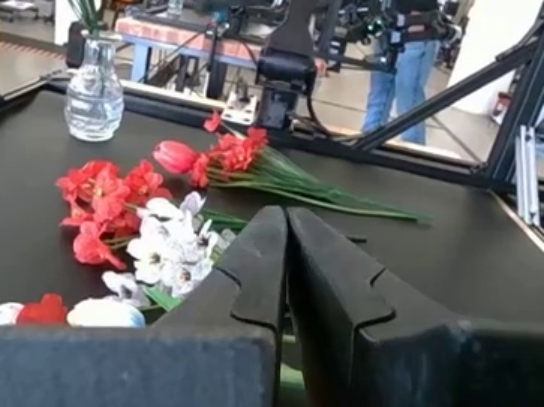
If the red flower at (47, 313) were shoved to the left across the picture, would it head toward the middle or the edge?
the edge
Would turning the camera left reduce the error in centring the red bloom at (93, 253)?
yes
